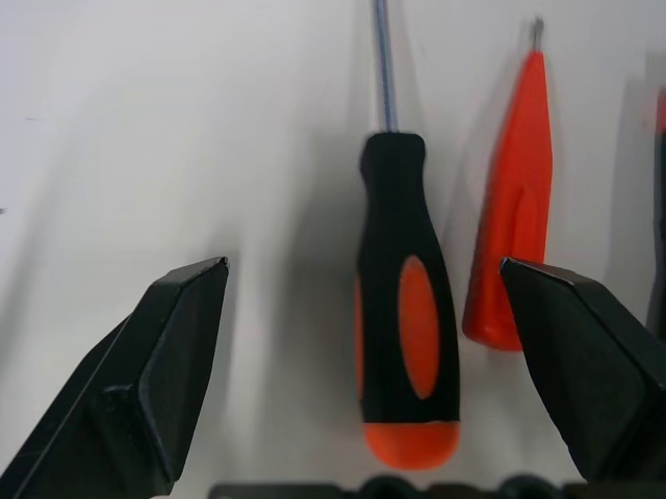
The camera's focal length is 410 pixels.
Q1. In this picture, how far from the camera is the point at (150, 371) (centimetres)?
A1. Roughly 6.1 centimetres from the viewpoint.

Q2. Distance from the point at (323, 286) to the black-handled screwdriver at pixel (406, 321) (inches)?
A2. Around 1.0 inches, point to point.

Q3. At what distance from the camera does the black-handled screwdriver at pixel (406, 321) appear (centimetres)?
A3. The black-handled screwdriver at pixel (406, 321) sits about 9.3 centimetres away.

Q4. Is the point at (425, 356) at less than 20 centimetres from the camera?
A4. Yes

